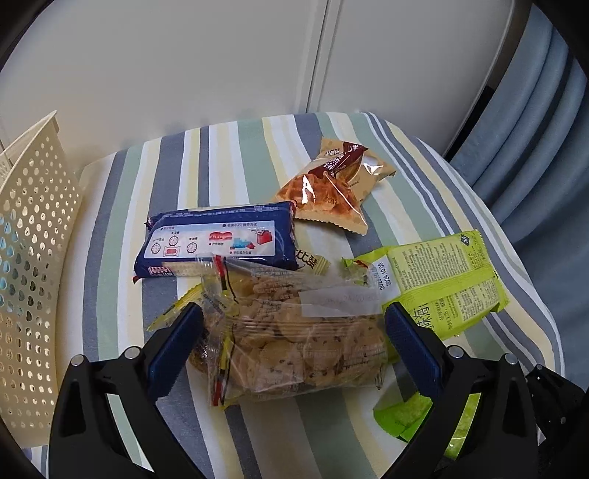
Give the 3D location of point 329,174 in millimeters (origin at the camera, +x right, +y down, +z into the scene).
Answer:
(29, -52, 168)

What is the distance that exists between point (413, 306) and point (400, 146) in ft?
0.854

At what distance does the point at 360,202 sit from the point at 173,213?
15.6 cm

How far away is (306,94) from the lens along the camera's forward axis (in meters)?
0.256

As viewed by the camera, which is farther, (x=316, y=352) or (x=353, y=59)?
(x=353, y=59)

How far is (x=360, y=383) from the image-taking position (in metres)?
0.098

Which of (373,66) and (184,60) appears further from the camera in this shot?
(373,66)

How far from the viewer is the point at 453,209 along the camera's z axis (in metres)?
0.234

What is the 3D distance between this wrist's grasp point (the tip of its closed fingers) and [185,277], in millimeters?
79

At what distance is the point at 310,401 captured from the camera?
0.118 metres

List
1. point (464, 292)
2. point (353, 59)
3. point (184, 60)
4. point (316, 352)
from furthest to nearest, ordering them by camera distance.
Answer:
point (353, 59) → point (184, 60) → point (464, 292) → point (316, 352)

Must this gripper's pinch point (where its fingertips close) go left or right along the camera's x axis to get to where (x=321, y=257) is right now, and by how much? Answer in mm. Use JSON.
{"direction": "right", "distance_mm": 22}

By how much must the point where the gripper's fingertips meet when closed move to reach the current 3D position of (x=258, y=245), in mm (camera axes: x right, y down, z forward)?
(-19, -32, 2)

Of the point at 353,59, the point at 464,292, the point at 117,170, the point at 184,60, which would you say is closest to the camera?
the point at 464,292

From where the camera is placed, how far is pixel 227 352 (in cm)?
8.9

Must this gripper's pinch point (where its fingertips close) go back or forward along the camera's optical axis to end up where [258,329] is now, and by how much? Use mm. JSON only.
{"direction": "back", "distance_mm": 38}

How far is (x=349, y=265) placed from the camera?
15.6 cm

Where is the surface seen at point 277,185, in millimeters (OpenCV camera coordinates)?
(-14, -53, 207)

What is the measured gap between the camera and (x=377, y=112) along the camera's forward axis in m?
0.315

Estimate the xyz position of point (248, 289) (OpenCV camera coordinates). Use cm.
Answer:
(-2.0, 2.2, 10.3)

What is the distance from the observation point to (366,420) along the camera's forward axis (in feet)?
0.365

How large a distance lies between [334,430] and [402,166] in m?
0.291

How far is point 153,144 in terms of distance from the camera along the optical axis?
0.216m

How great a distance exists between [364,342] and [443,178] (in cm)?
28.6

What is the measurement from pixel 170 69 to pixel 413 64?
0.343 m

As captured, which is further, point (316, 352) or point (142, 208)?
point (142, 208)

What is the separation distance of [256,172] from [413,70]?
314 millimetres
